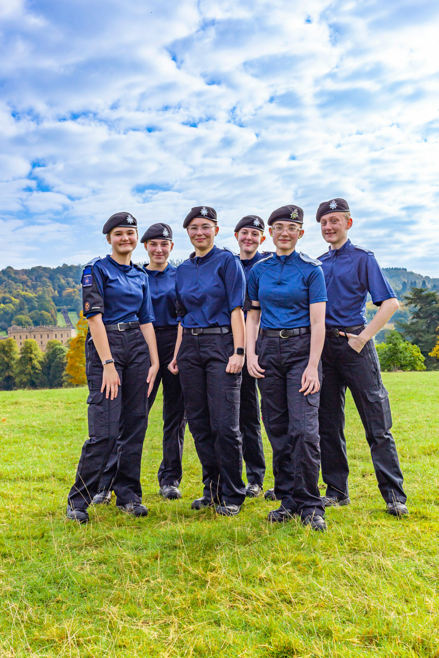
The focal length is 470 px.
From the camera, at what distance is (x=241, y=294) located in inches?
195

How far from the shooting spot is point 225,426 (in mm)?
4945

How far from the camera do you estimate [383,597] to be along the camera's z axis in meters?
2.97

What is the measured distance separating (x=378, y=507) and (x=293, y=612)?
7.83 ft

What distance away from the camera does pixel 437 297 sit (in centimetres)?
5622

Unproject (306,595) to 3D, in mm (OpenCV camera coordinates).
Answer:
(566, 1740, 3055)

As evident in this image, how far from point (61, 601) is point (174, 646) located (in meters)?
0.98

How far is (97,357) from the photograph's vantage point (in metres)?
4.88

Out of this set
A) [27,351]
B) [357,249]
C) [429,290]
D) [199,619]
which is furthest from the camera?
[27,351]

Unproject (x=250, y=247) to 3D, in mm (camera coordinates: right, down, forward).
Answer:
(412, -1066, 6148)

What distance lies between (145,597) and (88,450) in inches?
75.4

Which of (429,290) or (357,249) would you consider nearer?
(357,249)

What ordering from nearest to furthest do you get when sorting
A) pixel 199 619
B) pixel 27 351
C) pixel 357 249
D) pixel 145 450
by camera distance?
pixel 199 619 → pixel 357 249 → pixel 145 450 → pixel 27 351

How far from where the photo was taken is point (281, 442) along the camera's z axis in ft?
15.6

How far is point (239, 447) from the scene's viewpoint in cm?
504

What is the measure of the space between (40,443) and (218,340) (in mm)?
6056

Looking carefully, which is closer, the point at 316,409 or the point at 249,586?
the point at 249,586

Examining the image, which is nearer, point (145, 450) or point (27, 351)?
point (145, 450)

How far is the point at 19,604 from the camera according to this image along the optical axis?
10.2 feet

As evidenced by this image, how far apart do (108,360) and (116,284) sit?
812 mm

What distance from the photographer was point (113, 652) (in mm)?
2605

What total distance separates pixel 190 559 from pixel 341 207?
3.69 meters

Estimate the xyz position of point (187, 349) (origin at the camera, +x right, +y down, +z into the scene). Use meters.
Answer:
(-0.35, 0.22, 5.08)
